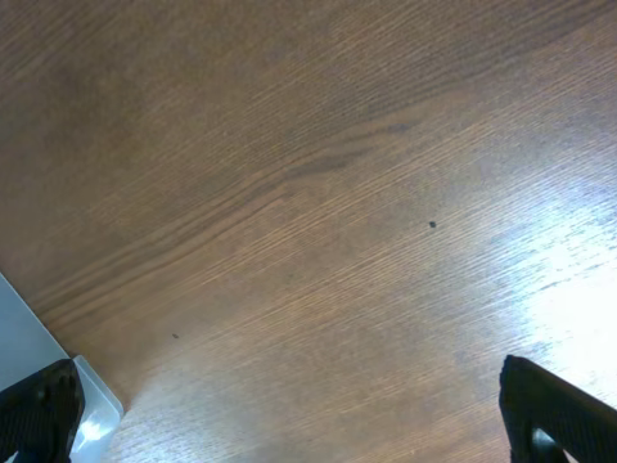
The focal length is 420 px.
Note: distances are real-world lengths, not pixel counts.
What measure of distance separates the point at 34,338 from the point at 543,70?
44.6cm

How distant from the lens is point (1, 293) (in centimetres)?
34.0

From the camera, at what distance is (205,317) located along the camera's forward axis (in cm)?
33.6

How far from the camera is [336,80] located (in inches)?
11.32

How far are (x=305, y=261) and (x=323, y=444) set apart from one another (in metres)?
0.165

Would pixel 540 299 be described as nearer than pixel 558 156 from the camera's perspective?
No

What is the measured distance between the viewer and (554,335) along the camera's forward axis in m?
0.324

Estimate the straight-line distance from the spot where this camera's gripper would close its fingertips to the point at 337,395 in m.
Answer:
0.273

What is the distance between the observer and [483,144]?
293mm

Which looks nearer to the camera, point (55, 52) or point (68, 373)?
point (68, 373)

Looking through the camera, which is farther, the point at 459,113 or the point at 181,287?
the point at 181,287

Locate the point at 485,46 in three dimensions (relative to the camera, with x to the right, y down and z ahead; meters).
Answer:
(0.115, -0.121, 0.278)

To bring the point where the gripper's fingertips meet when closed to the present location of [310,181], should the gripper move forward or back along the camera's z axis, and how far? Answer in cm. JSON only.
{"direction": "forward", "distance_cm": 21.0}

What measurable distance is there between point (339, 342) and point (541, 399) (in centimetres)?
26.3

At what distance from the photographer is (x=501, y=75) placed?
282mm

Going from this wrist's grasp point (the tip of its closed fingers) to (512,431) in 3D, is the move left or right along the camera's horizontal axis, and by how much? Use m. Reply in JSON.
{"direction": "right", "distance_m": 0.049}

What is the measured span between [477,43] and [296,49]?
119 mm

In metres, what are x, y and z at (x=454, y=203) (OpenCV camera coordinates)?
(0.103, -0.020, 0.304)

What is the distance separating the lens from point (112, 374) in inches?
13.95

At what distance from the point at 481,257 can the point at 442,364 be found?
0.298ft

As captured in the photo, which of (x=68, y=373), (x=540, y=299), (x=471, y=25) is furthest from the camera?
(x=540, y=299)

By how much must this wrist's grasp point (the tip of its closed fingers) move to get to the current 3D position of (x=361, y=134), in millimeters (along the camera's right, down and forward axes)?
(43, -103, 201)

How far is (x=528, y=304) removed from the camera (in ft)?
1.047

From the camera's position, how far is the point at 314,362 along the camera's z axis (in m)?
0.340

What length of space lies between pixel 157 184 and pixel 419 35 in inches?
8.37

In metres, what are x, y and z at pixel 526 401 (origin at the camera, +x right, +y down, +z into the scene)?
(0.042, 0.033, 0.084)

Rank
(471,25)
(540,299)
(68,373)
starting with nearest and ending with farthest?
(68,373)
(471,25)
(540,299)
